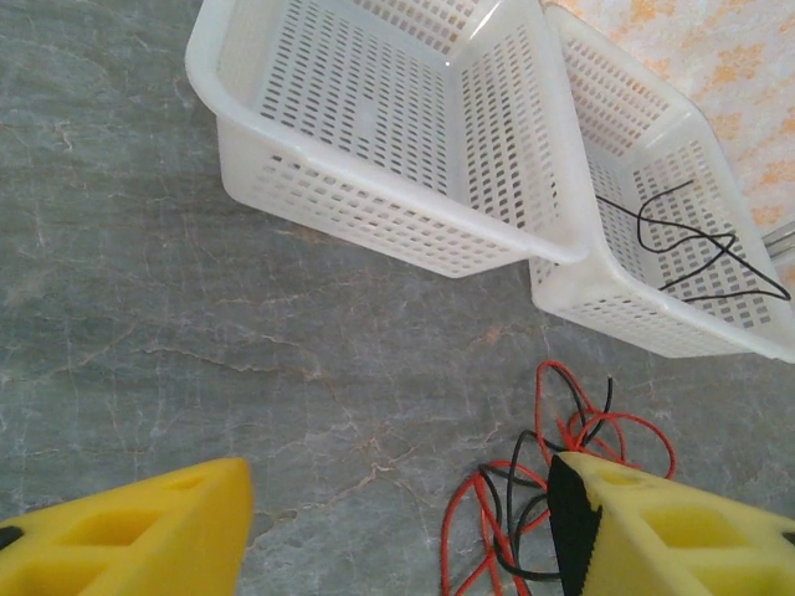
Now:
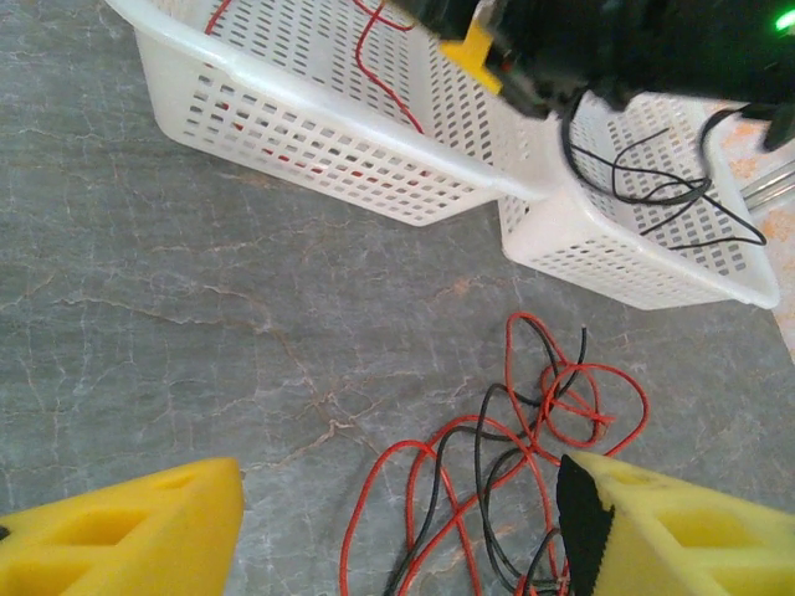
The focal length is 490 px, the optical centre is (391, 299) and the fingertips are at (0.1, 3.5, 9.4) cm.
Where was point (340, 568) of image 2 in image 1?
out of view
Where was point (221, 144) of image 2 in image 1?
[280, 206]
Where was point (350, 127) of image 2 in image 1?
[398, 198]
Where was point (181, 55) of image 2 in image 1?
[260, 142]
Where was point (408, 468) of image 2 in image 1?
[443, 511]
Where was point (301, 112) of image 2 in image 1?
[356, 185]
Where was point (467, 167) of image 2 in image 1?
[504, 234]
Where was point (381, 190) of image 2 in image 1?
[422, 248]
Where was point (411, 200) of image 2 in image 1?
[449, 256]
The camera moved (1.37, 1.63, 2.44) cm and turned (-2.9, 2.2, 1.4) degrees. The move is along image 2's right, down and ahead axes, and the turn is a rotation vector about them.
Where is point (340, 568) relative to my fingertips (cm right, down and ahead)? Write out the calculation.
In image 1: out of view, so can't triangulate
Depth by eye ≈ 24.1 cm
Right of the camera ≈ -2.5 cm
Down from the camera ≈ 13.4 cm
Offset = (right, down, depth) - fingertips = (-2.5, 13.4, 24.1) - (0.1, 3.5, 9.4) = (-2.6, 9.9, 14.7) cm
Between the fingers? no
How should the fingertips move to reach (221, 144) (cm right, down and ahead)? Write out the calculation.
In image 1: (280, 206)
Lens distortion: small
Corrected for the turn = (280, 206) rotated by (2.9, -2.2, -1.4) degrees = (256, 182)
Shift in y = 182 - 144 = 38 px
Pixels from centre = 182 - 299 = -117 px
Depth = (focal length × move down - pixels from centre × move ahead) / shift = (490 × 1.63 - (-117) × 2.44) / 38 = (798.7 - (-285.48)) / 38 = 1084.18 / 38 = 28.5 cm
Right of the camera = (x - centre x) × depth / focal length = (221 - 391) × 28.5 / 490 = -9.9 cm
Down from the camera = (y - centre y) × depth / focal length = (144 - 299) × 28.5 / 490 = -9.0 cm
Offset = (right, down, depth) - fingertips = (-9.9, -9.0, 28.5) - (0.1, 3.5, 9.4) = (-10.0, -12.5, 19.1) cm
Between the fingers? no
